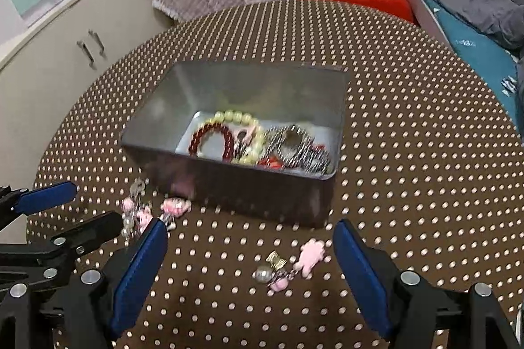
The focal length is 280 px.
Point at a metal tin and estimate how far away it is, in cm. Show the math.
Position in the image: (305, 97)
Edge pixels: (223, 208), (240, 61)
Size in the image = √((240 − 223)² + (208 − 61)²) = 148 px
Physical size ≈ 11.1 cm
Distance from the camera = focal length × physical size / size in the image = 280 × 11.1 / 148 = 21.0 cm
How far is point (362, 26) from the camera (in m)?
0.332
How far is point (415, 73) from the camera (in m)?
0.263
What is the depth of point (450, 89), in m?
0.242
